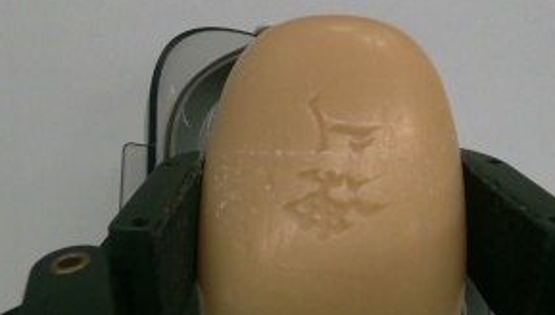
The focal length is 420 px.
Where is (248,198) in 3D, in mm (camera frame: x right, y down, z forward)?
(-5, 8, 80)

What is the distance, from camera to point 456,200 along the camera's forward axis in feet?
0.270

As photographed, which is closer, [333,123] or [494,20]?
[333,123]

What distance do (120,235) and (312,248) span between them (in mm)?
32

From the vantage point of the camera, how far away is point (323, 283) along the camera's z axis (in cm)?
7.3

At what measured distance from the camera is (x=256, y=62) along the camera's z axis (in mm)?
91

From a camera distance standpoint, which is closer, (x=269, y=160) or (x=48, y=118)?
(x=269, y=160)

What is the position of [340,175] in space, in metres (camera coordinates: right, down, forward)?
(0.012, 0.003, 0.078)

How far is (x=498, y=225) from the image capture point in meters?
0.078

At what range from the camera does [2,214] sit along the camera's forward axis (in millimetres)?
164

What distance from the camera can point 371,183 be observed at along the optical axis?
7.7 cm

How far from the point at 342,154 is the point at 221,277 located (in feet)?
0.107

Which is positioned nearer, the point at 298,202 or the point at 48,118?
the point at 298,202

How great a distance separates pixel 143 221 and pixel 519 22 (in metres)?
0.233

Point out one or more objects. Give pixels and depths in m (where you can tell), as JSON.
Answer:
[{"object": "clear soap dish", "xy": [173, 89]}, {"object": "soap bar", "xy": [335, 204], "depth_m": 0.076}]

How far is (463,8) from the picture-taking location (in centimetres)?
22.6

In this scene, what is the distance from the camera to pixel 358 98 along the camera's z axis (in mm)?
83

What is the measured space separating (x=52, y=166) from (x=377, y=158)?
148 mm
